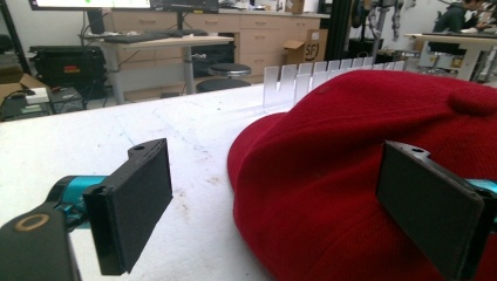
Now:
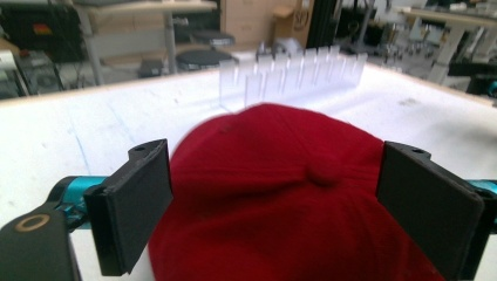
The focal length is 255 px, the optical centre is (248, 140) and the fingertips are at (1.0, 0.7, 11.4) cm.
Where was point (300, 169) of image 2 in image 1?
[441, 104]
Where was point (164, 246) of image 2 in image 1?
[272, 212]
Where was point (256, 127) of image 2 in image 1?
[364, 80]
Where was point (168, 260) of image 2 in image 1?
[282, 226]
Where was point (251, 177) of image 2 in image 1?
[380, 119]
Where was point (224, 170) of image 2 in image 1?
[343, 118]
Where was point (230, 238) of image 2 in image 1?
[365, 186]
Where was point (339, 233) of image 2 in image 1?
out of view
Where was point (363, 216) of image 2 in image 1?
out of view
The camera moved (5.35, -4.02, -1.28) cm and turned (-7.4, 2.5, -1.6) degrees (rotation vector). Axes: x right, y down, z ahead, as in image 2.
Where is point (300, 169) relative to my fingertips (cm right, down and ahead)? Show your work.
Same point in image 1: (441, 104)
Lens distortion: small
With the camera's turn undone = (441, 104) rotated by (7.4, -2.5, 1.6) degrees = (430, 77)
Shift in x = 430 - 300 = 130 px
Pixels from centre = 430 - 248 = 182 px
Depth = (focal length × move right - pixels from centre × move ahead) / shift = (255 × 5.35 - 182 × (-1.28)) / 130 = (1364.25 - (-232.96)) / 130 = 1597.21 / 130 = 12.3 cm
Right of the camera = (x - centre x) × depth / focal length = (300 - 248) × 12.3 / 255 = 2.5 cm
Down from the camera = (y - centre y) × depth / focal length = (169 - 140) × 12.3 / 255 = 1.4 cm
Offset = (right, down, depth) - fingertips = (2.5, 1.4, 12.3) - (1.0, 0.7, 11.4) = (1.5, 0.7, 0.9) cm
Between the fingers? maybe
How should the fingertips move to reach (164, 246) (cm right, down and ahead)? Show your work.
Same point in image 1: (272, 212)
Lens distortion: small
With the camera's turn undone = (272, 212) rotated by (7.4, -2.5, 1.6) degrees = (259, 178)
Shift in x = 259 - 164 = 95 px
Pixels from centre = 259 - 248 = 11 px
Depth = (focal length × move right - pixels from centre × move ahead) / shift = (255 × 5.35 - 11 × (-1.28)) / 95 = (1364.25 - (-14.08)) / 95 = 1378.33 / 95 = 14.5 cm
Right of the camera = (x - centre x) × depth / focal length = (164 - 248) × 14.5 / 255 = -4.8 cm
Down from the camera = (y - centre y) × depth / focal length = (246 - 140) × 14.5 / 255 = 6.0 cm
Offset = (right, down, depth) - fingertips = (-4.8, 6.0, 14.5) - (1.0, 0.7, 11.4) = (-5.8, 5.3, 3.1) cm
Between the fingers? no
